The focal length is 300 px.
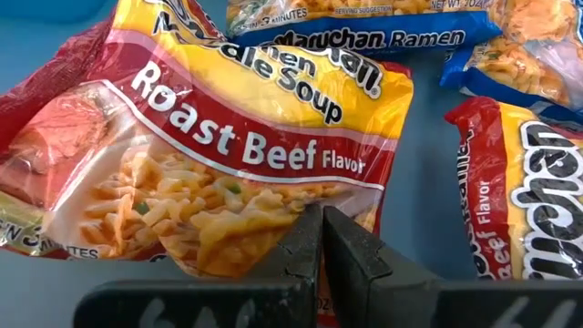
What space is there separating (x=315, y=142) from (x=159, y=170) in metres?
0.050

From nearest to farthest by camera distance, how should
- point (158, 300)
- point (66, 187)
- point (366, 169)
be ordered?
point (158, 300)
point (66, 187)
point (366, 169)

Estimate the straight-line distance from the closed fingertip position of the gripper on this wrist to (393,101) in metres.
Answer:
0.054

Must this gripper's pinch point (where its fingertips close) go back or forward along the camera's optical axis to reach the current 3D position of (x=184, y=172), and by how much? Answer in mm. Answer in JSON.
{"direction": "back", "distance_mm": 21}

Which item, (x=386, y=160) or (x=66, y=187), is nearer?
(x=66, y=187)

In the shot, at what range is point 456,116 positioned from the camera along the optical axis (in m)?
0.138

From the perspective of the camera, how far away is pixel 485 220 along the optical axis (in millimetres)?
113

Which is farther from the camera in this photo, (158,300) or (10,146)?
(10,146)

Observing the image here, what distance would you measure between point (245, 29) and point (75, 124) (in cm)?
10.1

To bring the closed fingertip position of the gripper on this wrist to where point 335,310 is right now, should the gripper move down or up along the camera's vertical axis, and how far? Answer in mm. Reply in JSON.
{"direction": "down", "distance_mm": 23}

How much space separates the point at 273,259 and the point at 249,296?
3.1 cm

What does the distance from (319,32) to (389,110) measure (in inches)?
2.77

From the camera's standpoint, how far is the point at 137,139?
0.276 feet

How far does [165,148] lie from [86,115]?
0.96 inches

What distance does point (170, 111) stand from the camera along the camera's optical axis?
86 mm

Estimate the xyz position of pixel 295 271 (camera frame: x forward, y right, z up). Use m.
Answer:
(0.060, 0.000, -0.022)

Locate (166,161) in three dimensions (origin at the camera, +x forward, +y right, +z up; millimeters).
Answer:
(87, -38, 1)

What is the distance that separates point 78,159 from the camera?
0.083 metres

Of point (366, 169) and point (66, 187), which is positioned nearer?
point (66, 187)

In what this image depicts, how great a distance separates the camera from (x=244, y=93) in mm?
91

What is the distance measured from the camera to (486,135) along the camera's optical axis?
0.416ft

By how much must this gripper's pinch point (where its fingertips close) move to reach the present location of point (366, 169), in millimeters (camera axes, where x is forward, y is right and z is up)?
(1, 17, 18)

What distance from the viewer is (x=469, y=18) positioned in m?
0.153

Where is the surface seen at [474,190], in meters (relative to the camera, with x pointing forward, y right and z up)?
(0.119, 0.073, -0.010)

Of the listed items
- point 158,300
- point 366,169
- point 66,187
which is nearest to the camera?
point 158,300

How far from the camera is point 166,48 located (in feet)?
0.286
